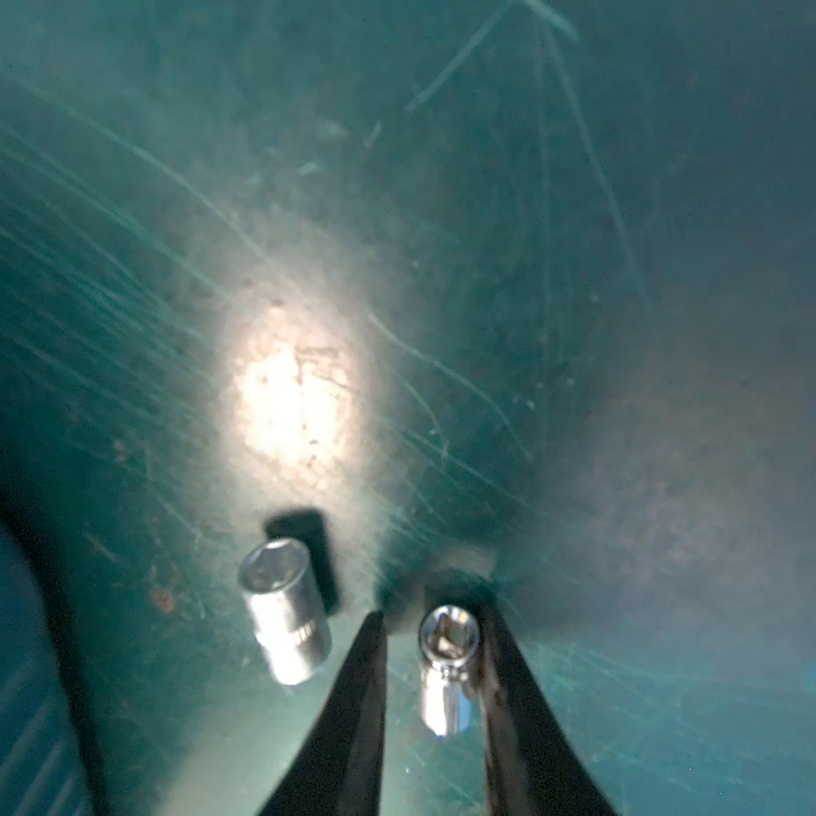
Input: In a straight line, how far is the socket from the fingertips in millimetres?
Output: 12 millimeters
